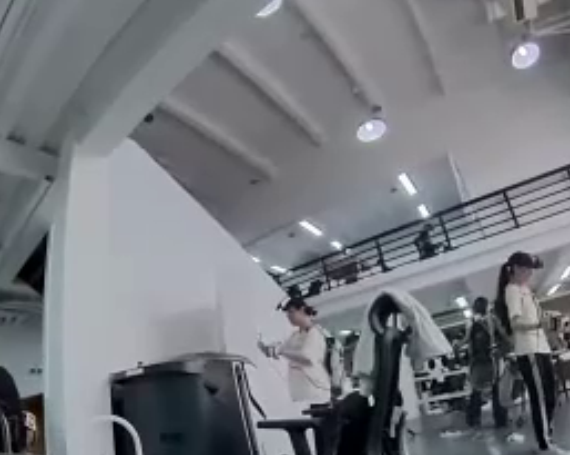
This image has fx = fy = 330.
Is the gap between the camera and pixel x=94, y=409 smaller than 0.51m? no
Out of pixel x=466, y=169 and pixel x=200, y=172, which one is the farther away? Pixel x=200, y=172 is further away.
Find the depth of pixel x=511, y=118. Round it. 5.7m or so.
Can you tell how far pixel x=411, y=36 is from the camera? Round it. About 5.4m from the camera.
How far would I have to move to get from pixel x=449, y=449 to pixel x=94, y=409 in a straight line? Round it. Looks like 3.4m.
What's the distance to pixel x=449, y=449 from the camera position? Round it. Roughly 2.9m from the viewpoint.
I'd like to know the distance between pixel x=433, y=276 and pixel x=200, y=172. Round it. ~5.0m
